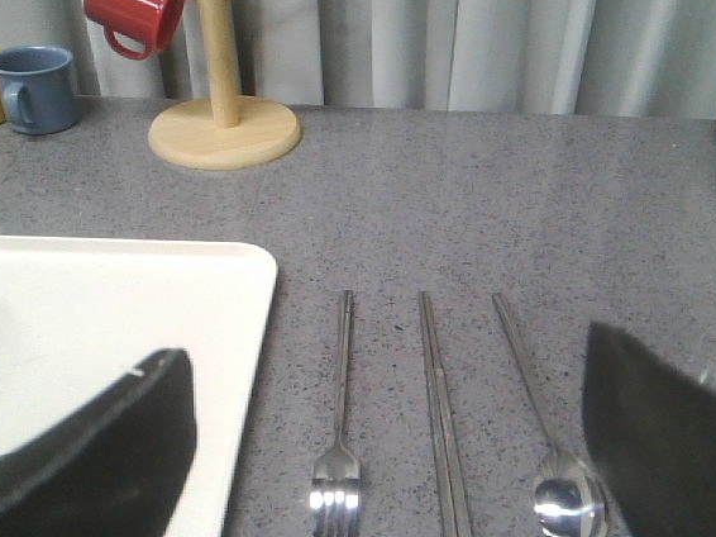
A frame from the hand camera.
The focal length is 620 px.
The spoon sits on which side of the fingers, left or right? Answer in JSON.
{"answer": "right"}
Relative to the gripper, where exactly is the fork near (337,470): left/right, above/below, ahead/behind, in inches? Answer in JSON. Use signs: + is right and down and forward.
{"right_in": -1.1, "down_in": 6.6, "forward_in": 6.5}
I'm the arm. In my wrist camera, how far is the spoon above or below where I'm pointing, in inches? Answer in JSON. Positive means down.
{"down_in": 7.0}
Measured only along the gripper's pointing direction, how far away from the fingertips is the plate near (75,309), in inches? Answer in JSON.
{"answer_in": 10.7}
If the end effector travels 7.6 inches straight along where it's pointed, does it stop short of the spoon? Answer in JSON.
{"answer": false}
The gripper must shift which way to line up with the plate, left or right? Answer in JSON.
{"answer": "left"}
